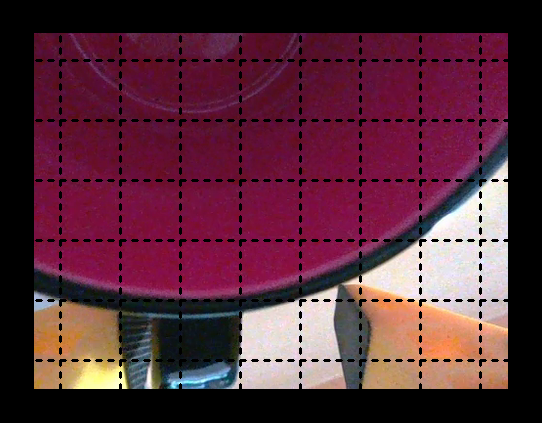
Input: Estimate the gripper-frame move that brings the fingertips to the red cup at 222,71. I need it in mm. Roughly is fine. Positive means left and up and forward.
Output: (8, 38, 48)
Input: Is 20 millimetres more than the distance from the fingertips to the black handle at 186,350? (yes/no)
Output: no
